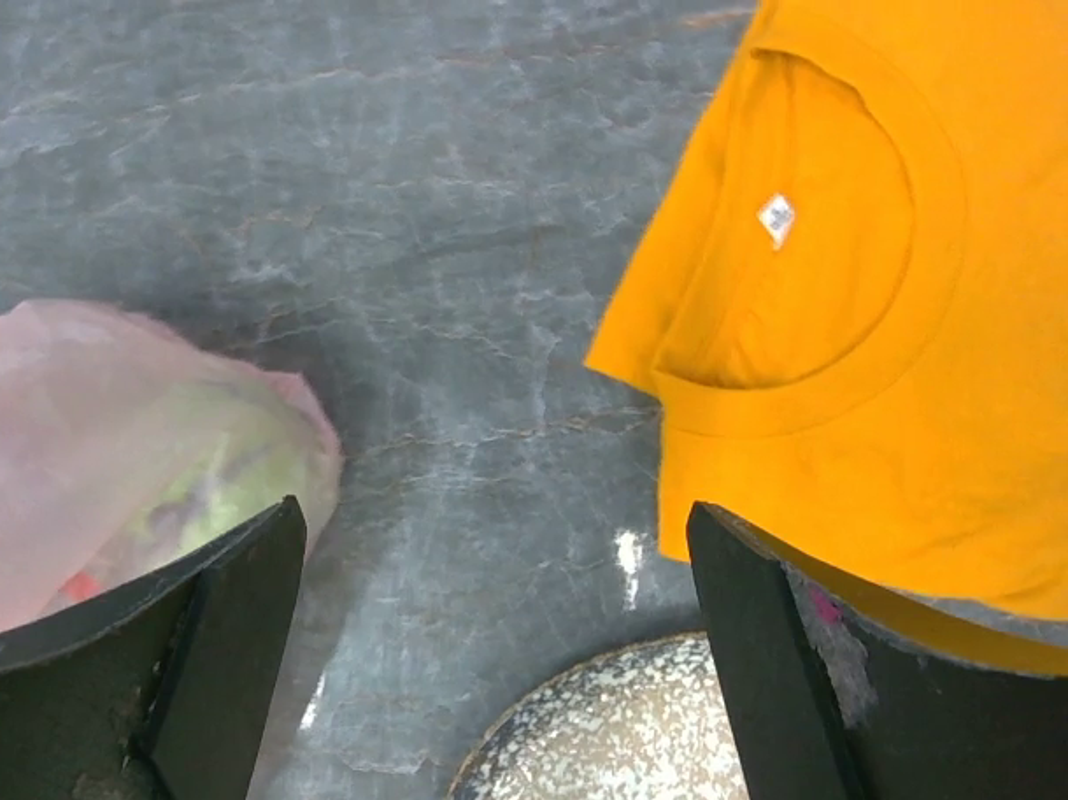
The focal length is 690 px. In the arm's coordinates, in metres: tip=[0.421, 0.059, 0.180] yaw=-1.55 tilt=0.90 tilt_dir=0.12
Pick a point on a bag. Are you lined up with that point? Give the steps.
Bag: pixel (111, 446)
Where the gripper would land if lowered vertically: (542, 478)
Error right in the image: about -0.135 m
Error up in the image: about 0.016 m
Image right, in the arm's axes = (cos(yaw), sin(yaw)) = (cos(-1.55), sin(-1.55)) = (0.021, -1.000)
Image up, in the arm's axes = (-sin(yaw), cos(yaw)) = (1.000, 0.021)
Move = error right * image right + error up * image up = -0.135 * (0.021, -1.000) + 0.016 * (1.000, 0.021) = (0.013, 0.135) m
Target = tip + move = (0.421, 0.059) + (0.013, 0.135) = (0.434, 0.194) m
Distance to move = sqrt(0.013^2 + 0.135^2) = 0.136 m
Lined up (within 0.02 m)? 0.136 >= 0.02, so no
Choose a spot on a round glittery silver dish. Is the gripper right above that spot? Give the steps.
Round glittery silver dish: pixel (618, 750)
Where the gripper would land if lowered vertically: (542, 478)
Error right in the image: about 0.033 m
Error up in the image: about -0.120 m
Image right, in the arm's axes = (cos(yaw), sin(yaw)) = (cos(-1.55), sin(-1.55)) = (0.021, -1.000)
Image up, in the arm's axes = (-sin(yaw), cos(yaw)) = (1.000, 0.021)
Move = error right * image right + error up * image up = 0.033 * (0.021, -1.000) + (-0.120) * (1.000, 0.021) = (-0.119, -0.036) m
Target = tip + move = (0.421, 0.059) + (-0.119, -0.036) = (0.302, 0.023) m
Distance to move = sqrt((-0.119)^2 + (-0.036)^2) = 0.124 m
Lined up (within 0.02 m)? 0.124 >= 0.02, so no
